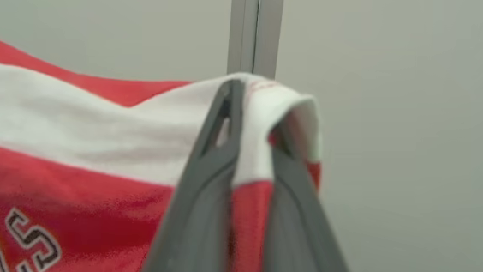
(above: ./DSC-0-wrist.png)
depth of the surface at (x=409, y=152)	562mm
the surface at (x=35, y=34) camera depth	611mm
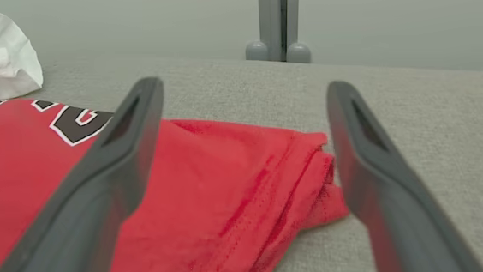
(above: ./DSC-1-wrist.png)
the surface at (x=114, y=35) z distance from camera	732mm
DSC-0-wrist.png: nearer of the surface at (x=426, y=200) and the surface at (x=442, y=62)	The surface at (x=442, y=62)
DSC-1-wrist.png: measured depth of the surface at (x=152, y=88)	100mm
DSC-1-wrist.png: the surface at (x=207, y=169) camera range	226mm
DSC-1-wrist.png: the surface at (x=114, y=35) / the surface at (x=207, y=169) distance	581mm
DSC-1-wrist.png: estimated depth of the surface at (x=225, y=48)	704mm
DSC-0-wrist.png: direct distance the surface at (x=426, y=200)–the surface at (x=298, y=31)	288mm
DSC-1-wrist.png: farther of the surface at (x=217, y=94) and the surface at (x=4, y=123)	The surface at (x=217, y=94)
